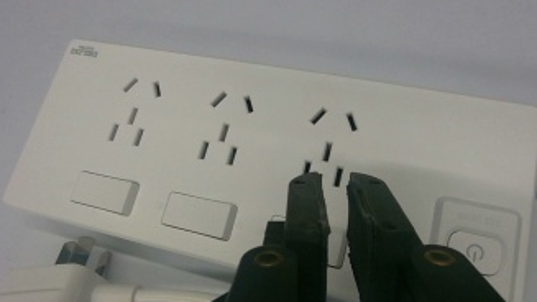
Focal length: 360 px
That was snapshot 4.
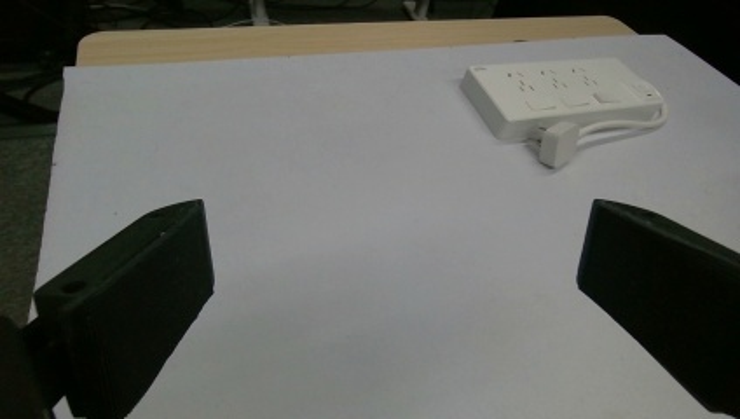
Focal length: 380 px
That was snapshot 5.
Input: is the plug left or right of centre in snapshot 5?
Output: right
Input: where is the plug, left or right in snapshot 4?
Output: left
